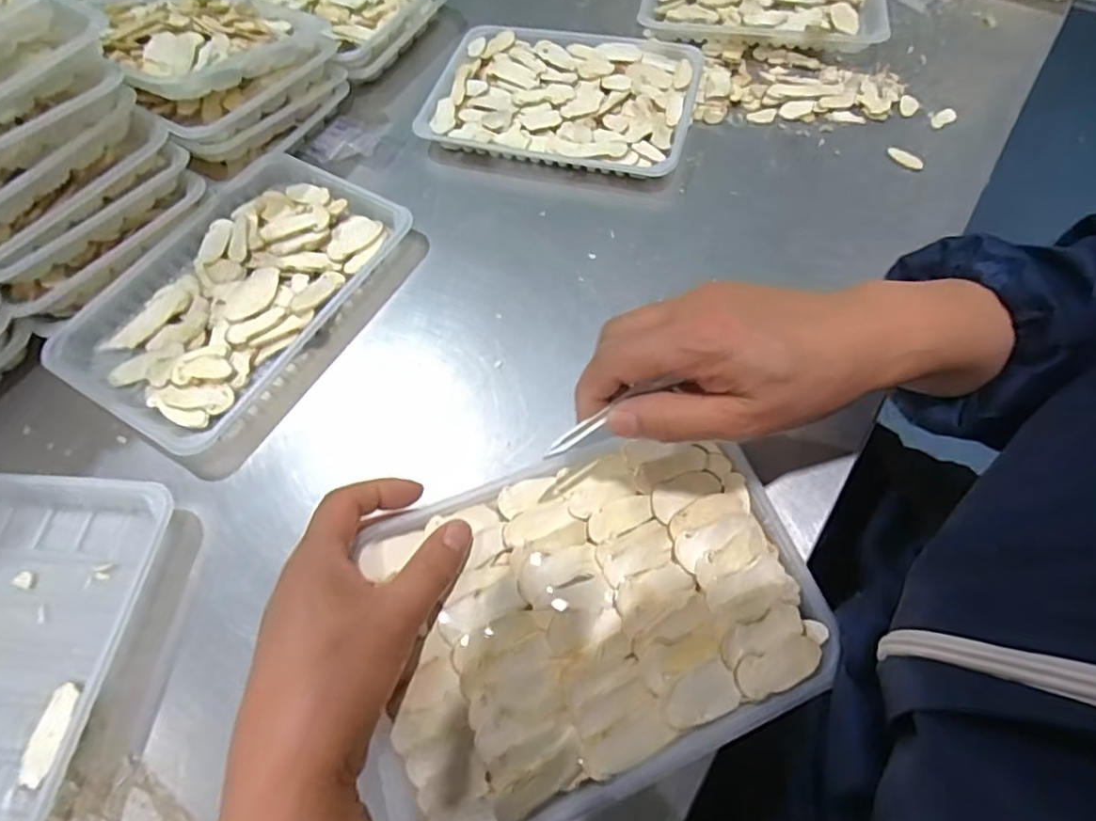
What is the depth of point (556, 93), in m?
0.540
